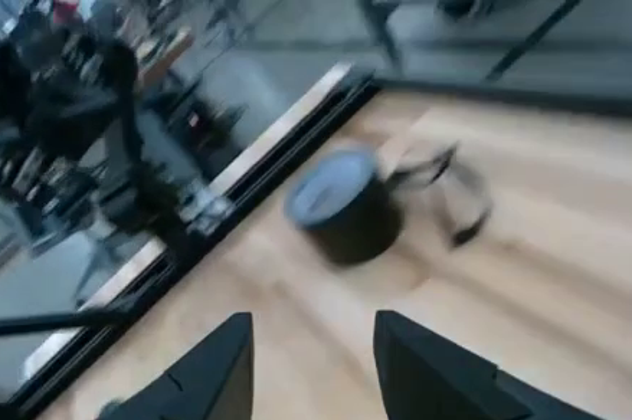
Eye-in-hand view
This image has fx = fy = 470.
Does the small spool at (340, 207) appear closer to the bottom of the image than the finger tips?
No
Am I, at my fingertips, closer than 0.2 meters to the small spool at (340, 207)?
No
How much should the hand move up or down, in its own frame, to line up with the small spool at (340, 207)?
0.054 meters down
